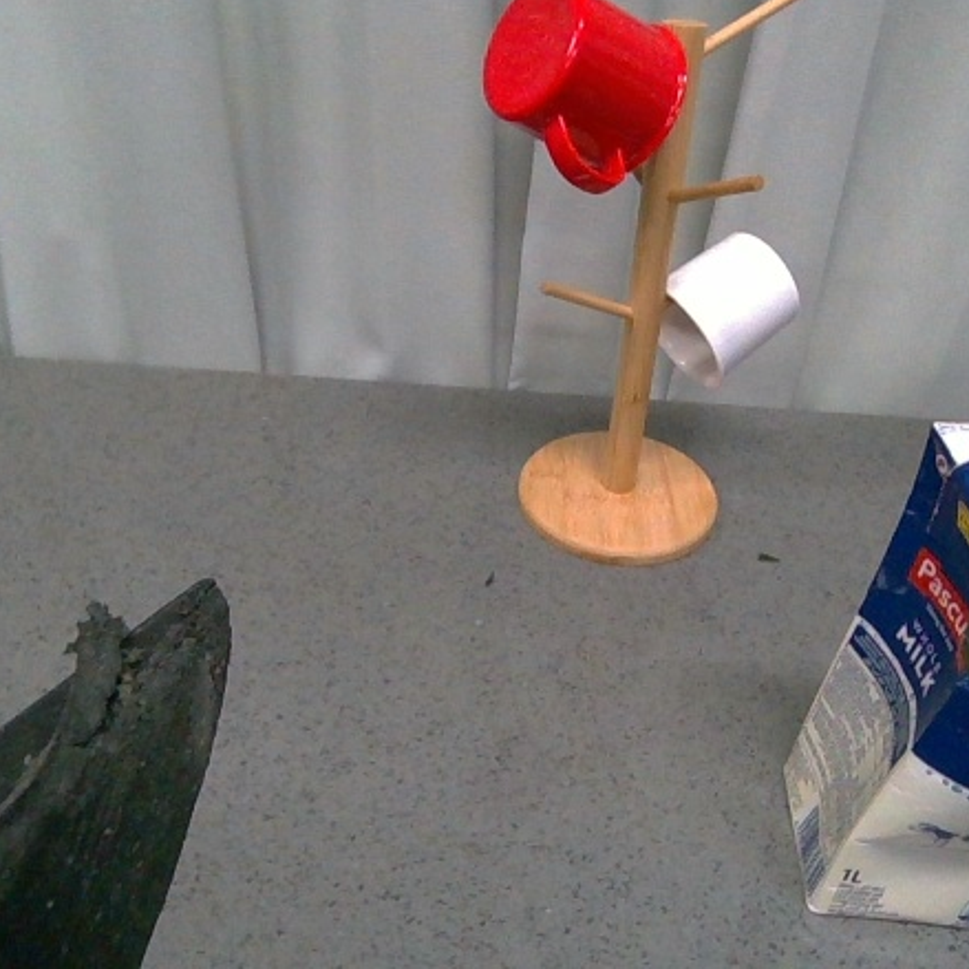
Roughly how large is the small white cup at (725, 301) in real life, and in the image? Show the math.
Physical span ≈ 9.5 cm
Opposite edges: (667, 355), (778, 254)
Span in pixels = √((778 − 667)² + (355 − 254)²) = 150 px
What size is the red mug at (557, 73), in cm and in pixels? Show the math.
Physical span ≈ 9.3 cm
Opposite edges: (490, 39), (669, 130)
Span in pixels = √((669 − 490)² + (130 − 39)²) = 201 px
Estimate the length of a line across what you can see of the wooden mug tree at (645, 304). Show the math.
Physical span ≈ 29.6 cm
Opposite edges: (601, 561), (694, 22)
Span in pixels = √((694 − 601)² + (561 − 22)²) = 547 px
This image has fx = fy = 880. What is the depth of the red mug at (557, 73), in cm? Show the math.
Distance = focal length × physical span ÷ span in pixels = 880 × 9.3 ÷ 201 = 40.7 cm
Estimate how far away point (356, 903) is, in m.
0.36
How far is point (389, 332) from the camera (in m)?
0.68
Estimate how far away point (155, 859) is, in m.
0.08
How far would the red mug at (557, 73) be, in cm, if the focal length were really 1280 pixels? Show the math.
Distance = focal length × physical span ÷ span in pixels = 1280 × 9.3 ÷ 201 = 59.2 cm
